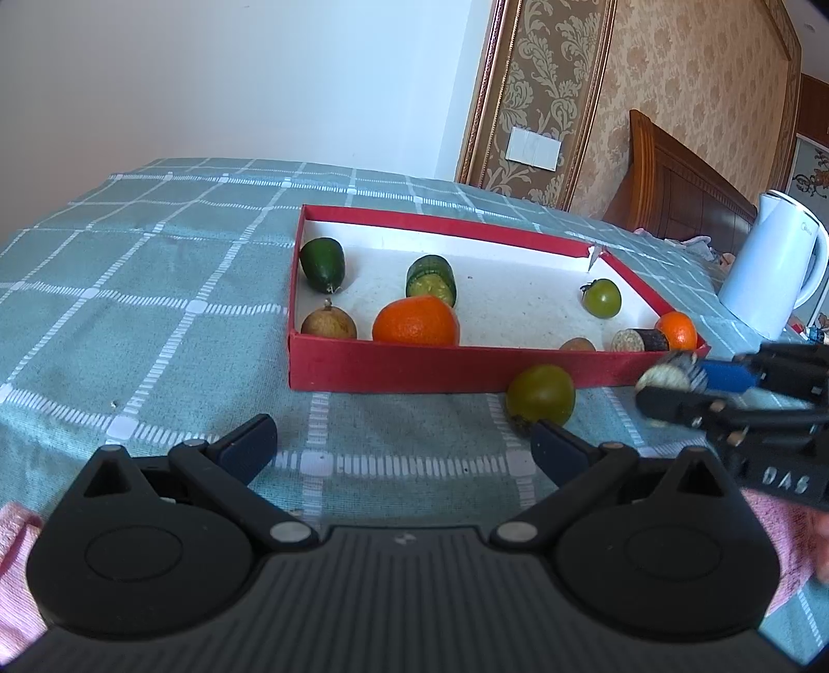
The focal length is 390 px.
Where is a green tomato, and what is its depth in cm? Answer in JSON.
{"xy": [602, 297], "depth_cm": 30.0}
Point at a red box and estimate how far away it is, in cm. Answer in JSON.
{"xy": [522, 302], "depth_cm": 30.5}
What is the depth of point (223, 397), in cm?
16.5
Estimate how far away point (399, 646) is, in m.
0.037
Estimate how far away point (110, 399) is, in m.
0.143
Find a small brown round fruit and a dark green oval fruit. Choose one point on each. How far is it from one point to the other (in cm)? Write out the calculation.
Small brown round fruit: pixel (329, 321), depth ≈ 18.6 cm
Dark green oval fruit: pixel (542, 393), depth ≈ 17.1 cm
Difference across the image ≈ 10.6 cm
Depth difference = 18.6 − 17.1 = 1.5 cm
Distance = √(difference across the image² + depth difference²) = √(10.6² + 1.5²) = 10.7 cm
